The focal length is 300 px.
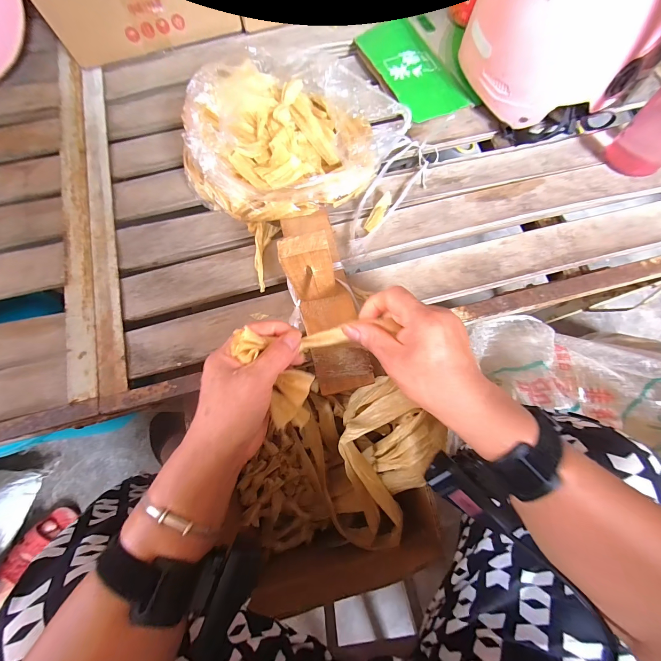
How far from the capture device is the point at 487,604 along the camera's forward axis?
0.286 meters

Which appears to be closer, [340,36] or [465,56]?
[465,56]

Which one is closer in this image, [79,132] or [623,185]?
[623,185]

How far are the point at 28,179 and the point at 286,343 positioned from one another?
49.7 cm

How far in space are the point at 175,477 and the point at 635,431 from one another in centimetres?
75.5

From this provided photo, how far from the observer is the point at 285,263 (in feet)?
0.826

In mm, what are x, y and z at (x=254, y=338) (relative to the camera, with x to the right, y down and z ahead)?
(-63, 6, 248)

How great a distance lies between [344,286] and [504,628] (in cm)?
36.1

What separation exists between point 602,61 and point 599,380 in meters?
0.502

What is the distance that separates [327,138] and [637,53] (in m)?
0.371

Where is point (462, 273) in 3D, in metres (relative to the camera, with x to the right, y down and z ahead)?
(0.164, -0.071, 0.373)

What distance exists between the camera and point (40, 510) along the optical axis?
2.035 feet

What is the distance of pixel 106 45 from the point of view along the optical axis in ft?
1.542

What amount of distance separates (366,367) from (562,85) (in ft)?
1.431

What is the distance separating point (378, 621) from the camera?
592mm

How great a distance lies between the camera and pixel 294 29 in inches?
19.05

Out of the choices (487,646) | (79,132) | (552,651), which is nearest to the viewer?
(552,651)

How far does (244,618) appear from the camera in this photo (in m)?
0.306

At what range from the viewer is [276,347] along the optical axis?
0.248 meters

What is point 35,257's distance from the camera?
39.7 cm

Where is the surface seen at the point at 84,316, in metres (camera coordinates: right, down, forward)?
(-0.303, -0.017, 0.369)

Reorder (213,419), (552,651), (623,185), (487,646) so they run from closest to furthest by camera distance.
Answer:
(213,419)
(552,651)
(487,646)
(623,185)

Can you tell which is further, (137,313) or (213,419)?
(137,313)
